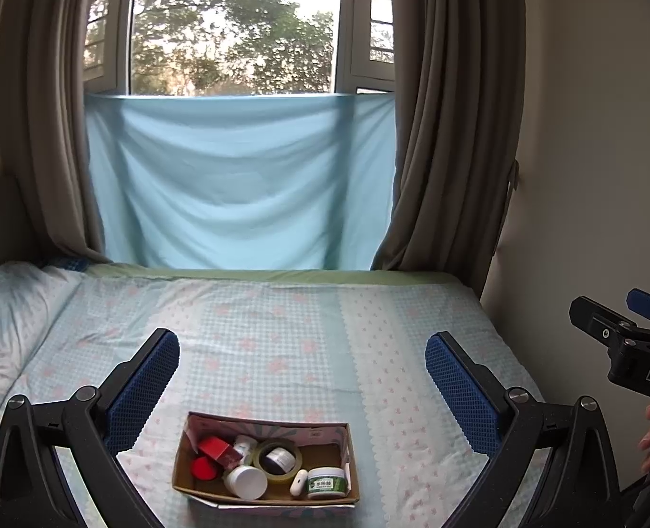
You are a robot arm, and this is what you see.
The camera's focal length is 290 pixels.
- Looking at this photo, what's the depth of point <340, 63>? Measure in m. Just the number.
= 0.910
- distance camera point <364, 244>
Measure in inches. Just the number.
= 51.4
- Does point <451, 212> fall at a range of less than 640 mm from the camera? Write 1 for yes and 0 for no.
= 0
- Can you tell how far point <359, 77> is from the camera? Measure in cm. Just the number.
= 94.0
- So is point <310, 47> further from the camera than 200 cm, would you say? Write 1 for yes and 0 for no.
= 0
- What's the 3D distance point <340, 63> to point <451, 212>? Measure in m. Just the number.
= 0.699
